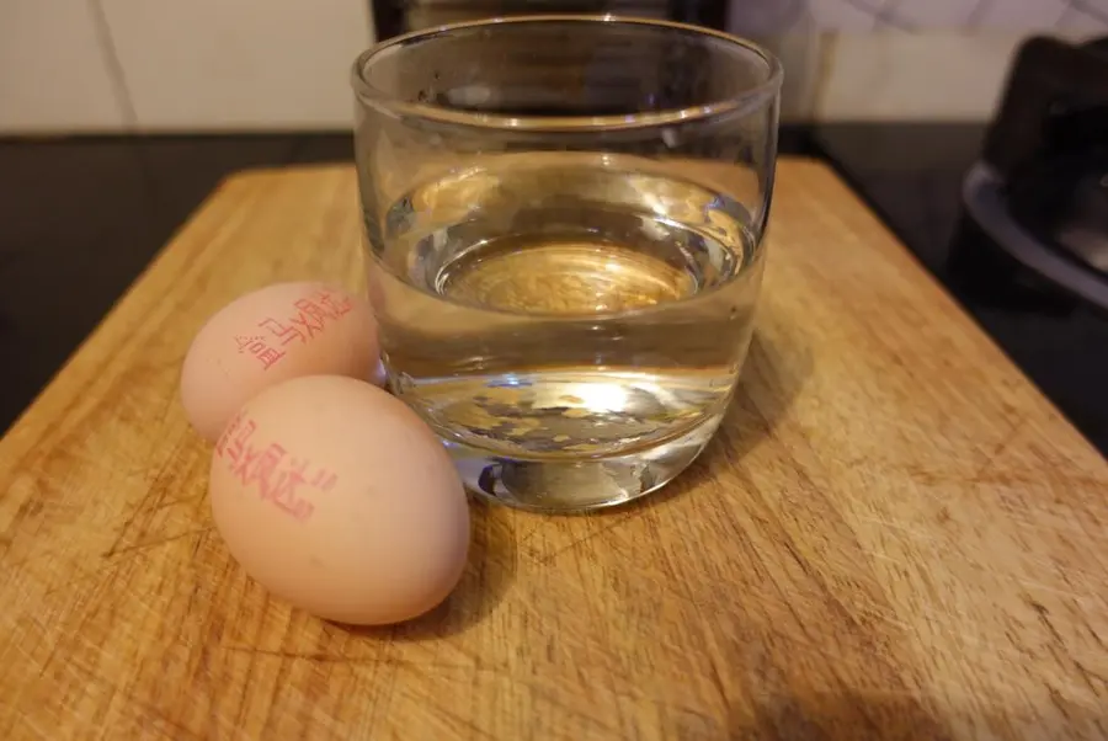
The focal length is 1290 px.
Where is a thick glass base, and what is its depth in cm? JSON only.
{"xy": [579, 474], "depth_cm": 27.5}
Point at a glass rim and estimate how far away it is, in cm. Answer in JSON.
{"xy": [569, 121], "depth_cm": 22.9}
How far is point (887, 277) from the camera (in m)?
0.374
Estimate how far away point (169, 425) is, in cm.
31.0
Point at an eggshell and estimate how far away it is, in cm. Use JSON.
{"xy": [340, 501], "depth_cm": 23.1}
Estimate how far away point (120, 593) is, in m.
0.261
